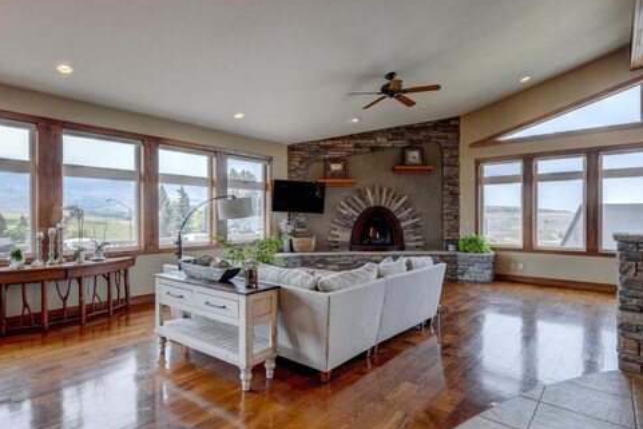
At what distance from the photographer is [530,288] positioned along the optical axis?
6.74m

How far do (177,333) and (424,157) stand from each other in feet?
20.6

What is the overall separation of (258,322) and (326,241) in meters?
5.53

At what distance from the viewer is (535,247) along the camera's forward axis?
716 cm

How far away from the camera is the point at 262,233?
7.72 m

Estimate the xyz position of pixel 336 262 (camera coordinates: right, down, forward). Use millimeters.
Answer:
(277, 1035, 7714)

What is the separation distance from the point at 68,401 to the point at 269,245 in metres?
1.84

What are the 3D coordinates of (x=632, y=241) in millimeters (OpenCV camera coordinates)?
(2375, 213, 3020)

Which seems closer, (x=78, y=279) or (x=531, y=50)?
(x=78, y=279)

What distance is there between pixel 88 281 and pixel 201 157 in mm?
2825

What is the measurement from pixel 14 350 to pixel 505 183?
8043mm

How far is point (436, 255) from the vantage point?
292 inches

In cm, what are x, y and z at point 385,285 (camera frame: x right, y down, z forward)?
(58, 66, 338)

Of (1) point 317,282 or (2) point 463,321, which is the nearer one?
(1) point 317,282

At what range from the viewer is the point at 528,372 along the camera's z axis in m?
3.11

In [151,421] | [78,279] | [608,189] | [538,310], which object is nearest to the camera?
[151,421]

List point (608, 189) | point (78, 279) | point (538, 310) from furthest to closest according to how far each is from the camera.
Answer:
point (608, 189) → point (538, 310) → point (78, 279)

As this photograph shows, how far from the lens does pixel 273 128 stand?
698cm

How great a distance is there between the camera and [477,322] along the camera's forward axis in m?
4.52

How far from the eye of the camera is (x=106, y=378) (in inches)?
106

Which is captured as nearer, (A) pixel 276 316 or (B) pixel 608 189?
(A) pixel 276 316

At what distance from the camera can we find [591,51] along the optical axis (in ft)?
20.2

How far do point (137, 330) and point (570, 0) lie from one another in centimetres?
622
